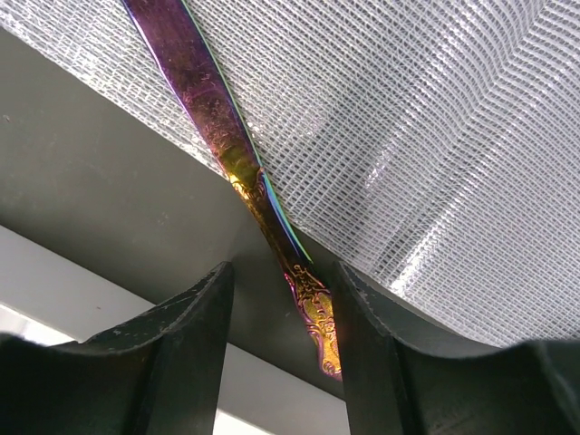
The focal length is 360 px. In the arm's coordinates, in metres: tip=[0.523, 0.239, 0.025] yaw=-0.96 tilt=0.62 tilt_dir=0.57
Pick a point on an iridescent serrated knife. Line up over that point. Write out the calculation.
Iridescent serrated knife: pixel (166, 24)
Spot straight below the gripper: (281, 268)
Error right in the image ~ -0.040 m
Error up in the image ~ 0.091 m
Image right, in the arm's axes = (cos(yaw), sin(yaw)) = (cos(-0.96), sin(-0.96)) = (0.574, -0.819)
Image up, in the arm's axes = (-sin(yaw), cos(yaw)) = (0.819, 0.574)
Move = error right * image right + error up * image up = -0.040 * (0.574, -0.819) + 0.091 * (0.819, 0.574) = (0.052, 0.085) m
New position = tip + move = (0.523, 0.239) + (0.052, 0.085) = (0.575, 0.324) m
Length of the move = sqrt(0.052**2 + 0.085**2) = 0.100 m
Lined up before the move (within 0.02 m)? 0.100 >= 0.02, so no
